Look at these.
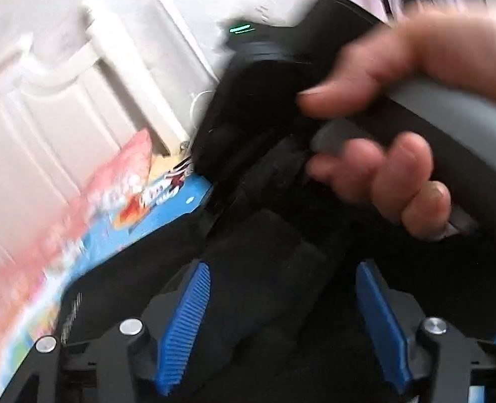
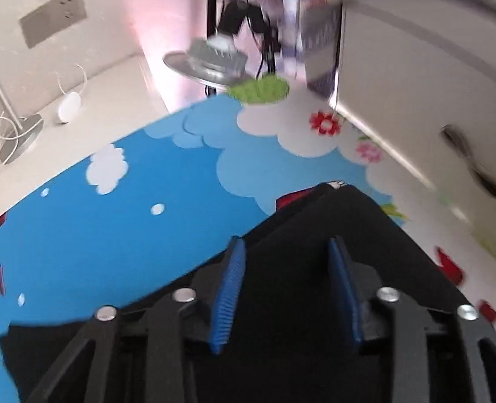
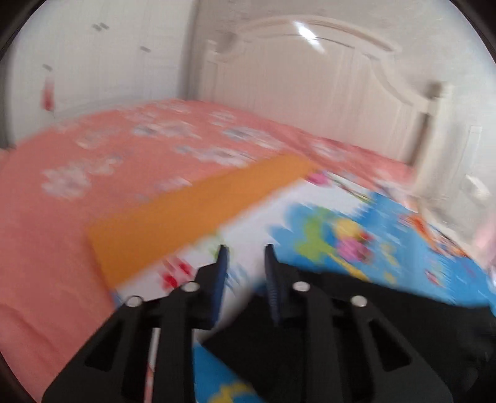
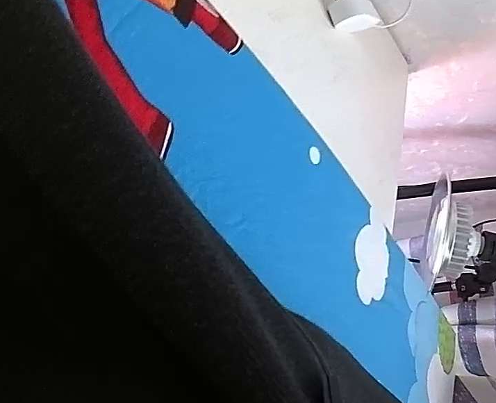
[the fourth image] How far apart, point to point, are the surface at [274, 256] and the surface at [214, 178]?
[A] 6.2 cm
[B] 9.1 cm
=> A
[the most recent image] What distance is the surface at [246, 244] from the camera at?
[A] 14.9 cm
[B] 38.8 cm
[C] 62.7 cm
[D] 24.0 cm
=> D
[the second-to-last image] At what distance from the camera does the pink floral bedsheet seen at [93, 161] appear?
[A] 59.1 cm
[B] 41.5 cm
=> B
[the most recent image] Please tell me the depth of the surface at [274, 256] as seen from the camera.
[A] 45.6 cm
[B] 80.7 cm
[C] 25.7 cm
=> C
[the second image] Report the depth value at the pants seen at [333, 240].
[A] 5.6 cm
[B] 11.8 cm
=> B
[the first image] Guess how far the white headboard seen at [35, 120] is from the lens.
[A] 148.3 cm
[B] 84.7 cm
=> B
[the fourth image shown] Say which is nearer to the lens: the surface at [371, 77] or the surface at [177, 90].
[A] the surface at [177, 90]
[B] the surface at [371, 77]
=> A
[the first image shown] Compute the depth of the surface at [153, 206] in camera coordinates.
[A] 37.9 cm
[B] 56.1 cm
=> B
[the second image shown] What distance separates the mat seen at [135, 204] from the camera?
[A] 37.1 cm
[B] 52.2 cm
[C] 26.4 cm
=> C
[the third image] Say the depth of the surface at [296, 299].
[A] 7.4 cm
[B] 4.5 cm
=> A
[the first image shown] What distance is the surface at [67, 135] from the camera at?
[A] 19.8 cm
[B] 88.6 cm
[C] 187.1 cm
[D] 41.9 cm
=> B
